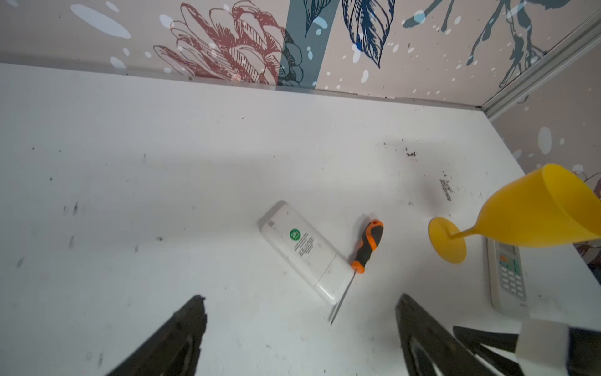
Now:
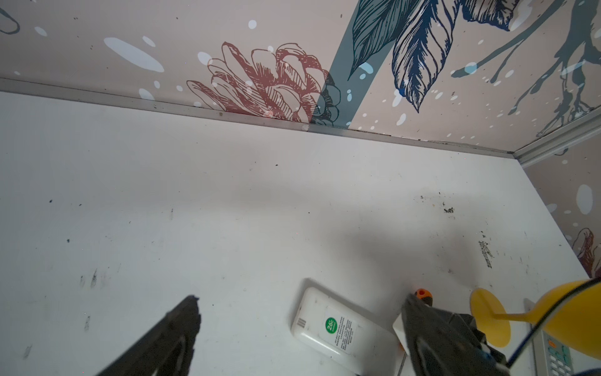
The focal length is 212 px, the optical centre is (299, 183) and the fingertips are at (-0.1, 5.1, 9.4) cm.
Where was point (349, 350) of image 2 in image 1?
[305, 258]
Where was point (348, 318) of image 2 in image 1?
[311, 235]
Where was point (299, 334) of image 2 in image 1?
[266, 232]
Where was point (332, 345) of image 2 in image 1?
[291, 248]
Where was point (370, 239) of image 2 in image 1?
[333, 177]
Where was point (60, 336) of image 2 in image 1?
[49, 250]
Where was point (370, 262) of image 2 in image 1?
[334, 195]
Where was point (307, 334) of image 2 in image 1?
[272, 234]
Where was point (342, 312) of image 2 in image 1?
[307, 229]
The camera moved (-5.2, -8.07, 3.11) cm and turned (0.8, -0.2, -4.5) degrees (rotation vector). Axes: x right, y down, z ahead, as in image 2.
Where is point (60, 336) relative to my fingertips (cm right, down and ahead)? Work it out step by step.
Same point in image 1: (49, 250)
Lens distortion: small
With the camera's turn undone = (49, 250) rotated by (-0.8, 0.2, 4.5) degrees = (45, 233)
Parallax in y = 233 − 336 = -103 px
Pixels from centre = 233 − 183 = 50 px
Depth = (focal length × move down − pixels from centre × move ahead) ÷ parallax = (212 × (-8.07) − 50 × 3.11) ÷ (-103) = (-1710.84 − 155.5) ÷ (-103) = -1866.34 ÷ (-103) = 18.1 cm
Right of the camera ≈ -20.5 cm
Down from the camera ≈ 12.3 cm
Offset = (right, down, depth) − fingertips = (-20.5, 12.3, 18.1) − (-0.1, 5.1, 9.4) = (-20.4, 7.2, 8.7) cm
Between the fingers? no
